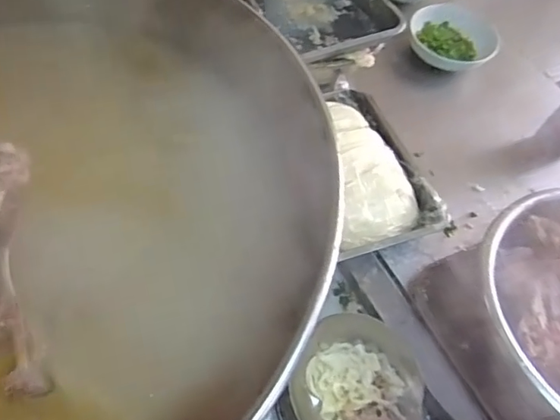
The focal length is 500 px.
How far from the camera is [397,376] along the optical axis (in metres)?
0.842

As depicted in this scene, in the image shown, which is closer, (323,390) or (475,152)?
(323,390)

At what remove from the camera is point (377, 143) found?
3.143 ft

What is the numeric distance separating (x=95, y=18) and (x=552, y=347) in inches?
33.73

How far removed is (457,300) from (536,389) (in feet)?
0.463

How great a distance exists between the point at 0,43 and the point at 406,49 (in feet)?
2.835

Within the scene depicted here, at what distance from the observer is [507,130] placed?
1130 millimetres

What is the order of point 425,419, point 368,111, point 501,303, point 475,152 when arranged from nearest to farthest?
point 501,303
point 425,419
point 368,111
point 475,152

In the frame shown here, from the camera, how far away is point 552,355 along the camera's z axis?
749mm

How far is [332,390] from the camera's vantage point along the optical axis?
0.824 m

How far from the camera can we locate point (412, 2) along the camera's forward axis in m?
1.244

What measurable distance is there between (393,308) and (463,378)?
5.40 inches

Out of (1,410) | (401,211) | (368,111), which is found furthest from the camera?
(368,111)

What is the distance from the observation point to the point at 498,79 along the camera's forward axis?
3.642 feet

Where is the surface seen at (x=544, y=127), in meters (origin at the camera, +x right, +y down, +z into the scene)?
(0.518, -0.172, 1.075)

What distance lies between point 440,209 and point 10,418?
2.399ft

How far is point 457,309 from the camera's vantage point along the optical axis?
81.3 centimetres

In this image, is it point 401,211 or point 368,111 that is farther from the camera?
point 368,111

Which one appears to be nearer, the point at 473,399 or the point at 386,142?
the point at 473,399

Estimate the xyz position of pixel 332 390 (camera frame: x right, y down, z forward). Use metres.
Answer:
(0.074, 0.271, 0.824)

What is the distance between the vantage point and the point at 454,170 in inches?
48.24

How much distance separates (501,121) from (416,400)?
2.045 feet

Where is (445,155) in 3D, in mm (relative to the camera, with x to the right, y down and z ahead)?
(373, -132, 1217)
